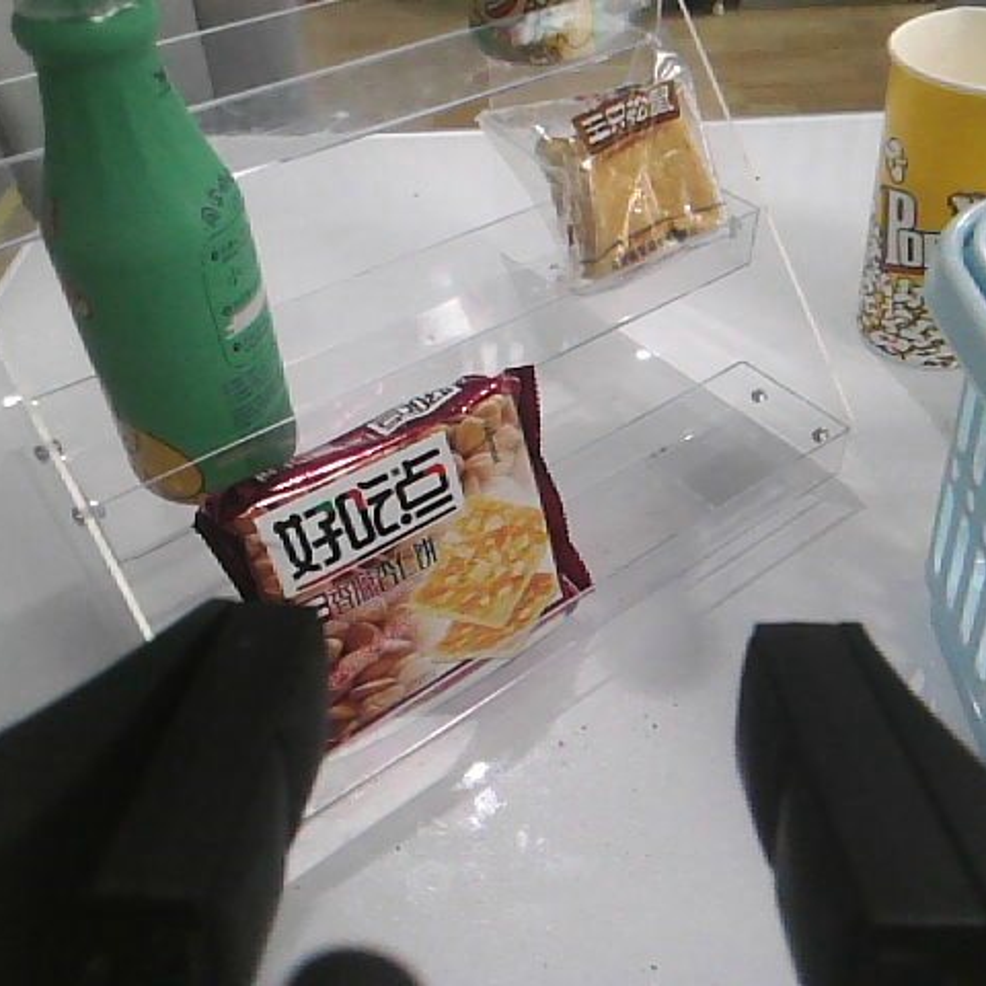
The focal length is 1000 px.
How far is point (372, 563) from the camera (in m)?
0.39
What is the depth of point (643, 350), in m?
0.64
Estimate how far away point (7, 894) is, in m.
0.07
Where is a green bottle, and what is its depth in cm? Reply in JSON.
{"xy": [142, 220], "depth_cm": 32.0}
